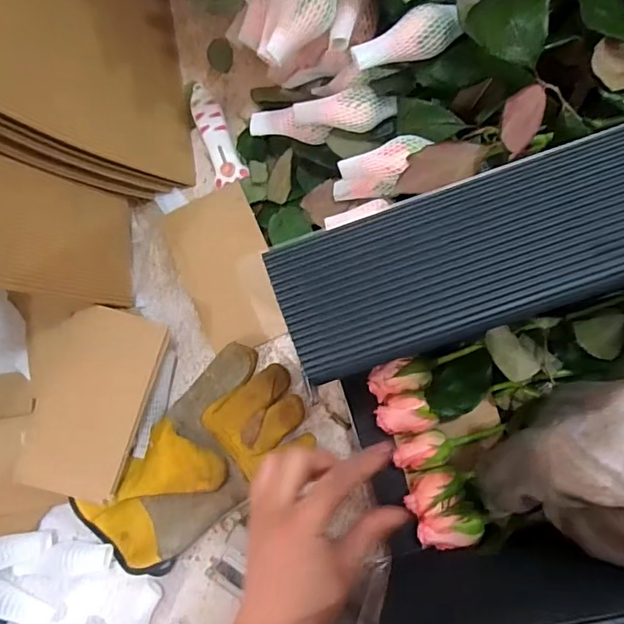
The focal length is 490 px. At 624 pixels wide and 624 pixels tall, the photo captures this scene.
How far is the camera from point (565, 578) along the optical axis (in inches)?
11.40

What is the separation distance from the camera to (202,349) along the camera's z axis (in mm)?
436

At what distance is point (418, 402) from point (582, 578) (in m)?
0.142

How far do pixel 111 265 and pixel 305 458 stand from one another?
0.241 metres

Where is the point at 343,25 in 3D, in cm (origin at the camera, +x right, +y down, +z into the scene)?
(2.2, -19.3, 33.9)

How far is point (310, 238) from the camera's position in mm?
207

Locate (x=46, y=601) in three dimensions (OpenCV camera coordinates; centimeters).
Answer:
(-21.9, 24.0, 41.1)

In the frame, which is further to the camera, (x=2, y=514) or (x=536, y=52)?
(x=2, y=514)

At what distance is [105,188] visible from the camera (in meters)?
0.425

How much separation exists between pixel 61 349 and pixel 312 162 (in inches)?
10.41

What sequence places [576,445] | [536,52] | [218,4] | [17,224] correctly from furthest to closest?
[218,4] → [17,224] → [536,52] → [576,445]

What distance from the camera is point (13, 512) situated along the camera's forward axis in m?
0.423

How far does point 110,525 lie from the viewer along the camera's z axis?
16.09 inches

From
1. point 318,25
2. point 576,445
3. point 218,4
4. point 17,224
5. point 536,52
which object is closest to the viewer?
point 576,445

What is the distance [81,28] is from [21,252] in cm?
18.1

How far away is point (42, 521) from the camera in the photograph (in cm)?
42.8

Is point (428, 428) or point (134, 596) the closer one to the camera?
point (428, 428)

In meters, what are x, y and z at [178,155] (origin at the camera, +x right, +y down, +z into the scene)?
(-0.120, -0.141, 0.456)

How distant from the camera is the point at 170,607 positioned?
400 millimetres

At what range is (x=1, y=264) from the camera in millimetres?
353

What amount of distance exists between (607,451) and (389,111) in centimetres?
27.8

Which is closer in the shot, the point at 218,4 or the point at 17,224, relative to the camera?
the point at 17,224

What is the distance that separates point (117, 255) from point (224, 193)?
10.5 cm
